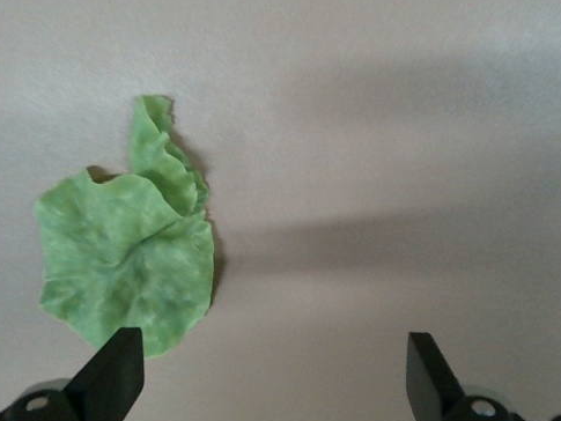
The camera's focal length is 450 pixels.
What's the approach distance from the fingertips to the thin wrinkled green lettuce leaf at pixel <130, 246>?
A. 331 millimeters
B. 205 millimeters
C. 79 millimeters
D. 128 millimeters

C. 79 millimeters

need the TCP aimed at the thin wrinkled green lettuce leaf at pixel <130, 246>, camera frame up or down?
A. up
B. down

A. up

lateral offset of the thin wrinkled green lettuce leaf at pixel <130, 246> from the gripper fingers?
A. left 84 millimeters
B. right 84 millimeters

A. left 84 millimeters

